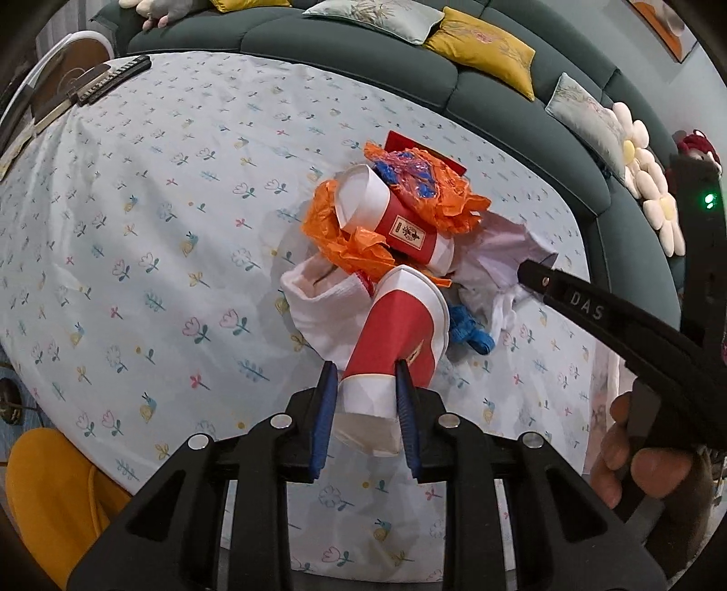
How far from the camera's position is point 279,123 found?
280 millimetres

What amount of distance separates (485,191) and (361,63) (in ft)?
2.046

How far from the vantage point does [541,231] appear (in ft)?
1.098

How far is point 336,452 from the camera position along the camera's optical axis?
17.4 centimetres

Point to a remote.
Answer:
(114,77)

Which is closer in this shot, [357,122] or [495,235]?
[495,235]

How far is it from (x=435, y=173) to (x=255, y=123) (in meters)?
0.223

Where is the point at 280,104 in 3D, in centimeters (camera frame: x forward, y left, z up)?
(29.6, 11.1, 25.3)

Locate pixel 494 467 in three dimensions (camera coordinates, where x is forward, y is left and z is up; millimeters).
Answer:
(64, -38, -50)

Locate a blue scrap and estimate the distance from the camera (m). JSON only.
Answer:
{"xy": [468, 328], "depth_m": 0.213}

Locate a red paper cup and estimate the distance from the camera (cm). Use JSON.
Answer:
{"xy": [400, 328], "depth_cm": 13.2}

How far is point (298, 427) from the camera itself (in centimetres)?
7.8

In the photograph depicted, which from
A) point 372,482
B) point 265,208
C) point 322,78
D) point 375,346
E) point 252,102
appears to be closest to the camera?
point 375,346

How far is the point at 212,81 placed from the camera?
0.291m

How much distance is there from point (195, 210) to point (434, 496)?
0.317 m

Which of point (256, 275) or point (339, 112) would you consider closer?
point (256, 275)

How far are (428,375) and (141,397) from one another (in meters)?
0.202

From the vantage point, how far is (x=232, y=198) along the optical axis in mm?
226

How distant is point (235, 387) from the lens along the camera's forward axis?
0.172 meters

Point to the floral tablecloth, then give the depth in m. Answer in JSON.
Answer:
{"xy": [136, 255], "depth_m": 0.181}

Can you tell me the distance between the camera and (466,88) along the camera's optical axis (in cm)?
63.4
